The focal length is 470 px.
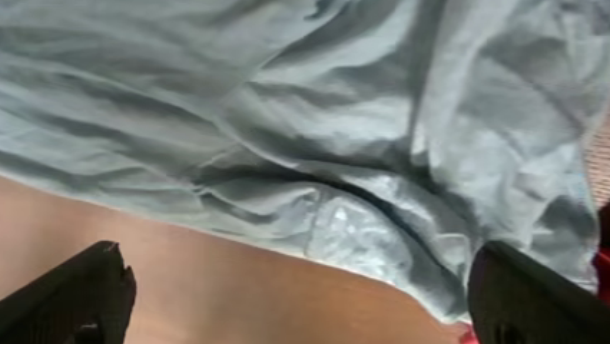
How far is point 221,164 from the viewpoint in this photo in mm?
300

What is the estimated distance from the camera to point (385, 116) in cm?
21.4

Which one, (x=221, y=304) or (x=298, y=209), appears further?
(x=221, y=304)

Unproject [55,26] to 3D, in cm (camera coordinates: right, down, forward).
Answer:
(-16.7, -9.7, 30.4)

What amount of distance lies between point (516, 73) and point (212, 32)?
167 millimetres

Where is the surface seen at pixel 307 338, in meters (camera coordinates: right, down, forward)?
(0.002, 0.131, 0.371)

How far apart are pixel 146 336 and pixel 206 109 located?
262 mm

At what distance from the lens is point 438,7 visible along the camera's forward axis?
0.619 feet

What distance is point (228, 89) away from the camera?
11.00 inches

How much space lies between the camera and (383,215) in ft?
0.796

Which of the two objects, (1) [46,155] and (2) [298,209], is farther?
(1) [46,155]

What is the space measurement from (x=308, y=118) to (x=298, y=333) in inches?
8.07

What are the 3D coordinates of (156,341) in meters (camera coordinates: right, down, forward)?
(-0.140, 0.160, 0.442)

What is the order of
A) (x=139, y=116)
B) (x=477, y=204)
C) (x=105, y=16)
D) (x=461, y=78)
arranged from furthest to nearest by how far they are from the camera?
(x=139, y=116) → (x=105, y=16) → (x=477, y=204) → (x=461, y=78)

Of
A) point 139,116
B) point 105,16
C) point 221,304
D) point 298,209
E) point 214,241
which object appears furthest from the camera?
point 221,304

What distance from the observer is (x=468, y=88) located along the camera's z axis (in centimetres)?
19.0

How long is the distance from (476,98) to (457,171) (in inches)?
1.31

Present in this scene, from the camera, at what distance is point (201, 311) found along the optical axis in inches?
15.72

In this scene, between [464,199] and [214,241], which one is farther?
[214,241]

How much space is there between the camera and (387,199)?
231 millimetres

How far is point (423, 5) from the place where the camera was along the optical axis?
0.623 ft

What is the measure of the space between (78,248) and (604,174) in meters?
0.404

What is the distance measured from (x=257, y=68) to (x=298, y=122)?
0.136 ft
